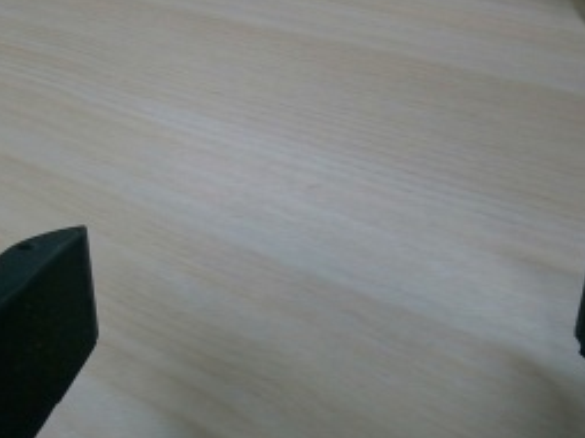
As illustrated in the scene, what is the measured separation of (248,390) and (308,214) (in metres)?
0.047

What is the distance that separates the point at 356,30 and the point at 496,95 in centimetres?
5.2

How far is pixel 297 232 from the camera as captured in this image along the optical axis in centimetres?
12.8

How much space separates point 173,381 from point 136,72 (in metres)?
0.108

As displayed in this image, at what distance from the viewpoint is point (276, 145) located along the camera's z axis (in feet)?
0.476

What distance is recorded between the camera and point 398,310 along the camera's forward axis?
4.49 inches

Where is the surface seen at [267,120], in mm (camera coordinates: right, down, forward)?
(-8, -30, 151)

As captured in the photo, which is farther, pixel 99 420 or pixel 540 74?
pixel 540 74

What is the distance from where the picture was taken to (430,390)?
0.104 meters

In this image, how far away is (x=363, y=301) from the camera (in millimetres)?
116

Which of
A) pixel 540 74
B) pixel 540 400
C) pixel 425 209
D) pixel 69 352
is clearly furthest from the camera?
pixel 540 74

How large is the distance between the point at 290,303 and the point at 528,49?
11.1cm

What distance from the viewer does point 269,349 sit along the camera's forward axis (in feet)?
0.370

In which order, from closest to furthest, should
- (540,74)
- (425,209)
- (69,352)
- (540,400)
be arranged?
(69,352)
(540,400)
(425,209)
(540,74)

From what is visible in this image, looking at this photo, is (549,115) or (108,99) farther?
(108,99)

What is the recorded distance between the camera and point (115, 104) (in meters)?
0.163

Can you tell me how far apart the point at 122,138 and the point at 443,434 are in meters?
0.120

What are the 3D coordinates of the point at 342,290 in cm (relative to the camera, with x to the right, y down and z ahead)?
(1.2, 1.7, 11.8)

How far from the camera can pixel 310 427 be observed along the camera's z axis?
10.3cm

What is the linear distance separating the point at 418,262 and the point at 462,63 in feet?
0.237

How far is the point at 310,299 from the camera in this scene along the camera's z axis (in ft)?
0.388

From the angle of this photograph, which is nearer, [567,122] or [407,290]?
[407,290]

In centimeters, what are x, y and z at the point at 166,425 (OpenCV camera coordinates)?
(-2.7, 4.4, 10.6)
